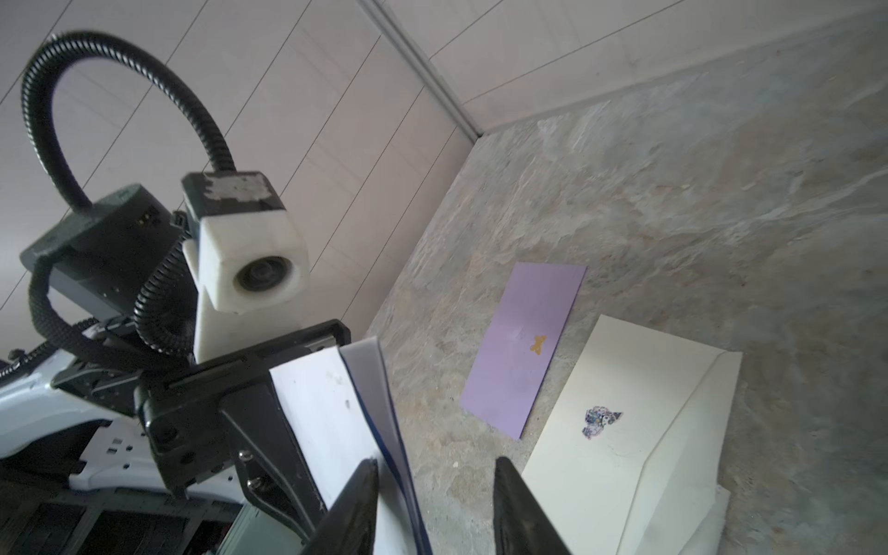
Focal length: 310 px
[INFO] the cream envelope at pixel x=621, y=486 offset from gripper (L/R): Right by 17.1 centimetres.
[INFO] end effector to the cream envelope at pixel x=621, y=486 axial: 11.0 centimetres.
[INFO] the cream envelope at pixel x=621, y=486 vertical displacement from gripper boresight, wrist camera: Down by 17.1 centimetres.
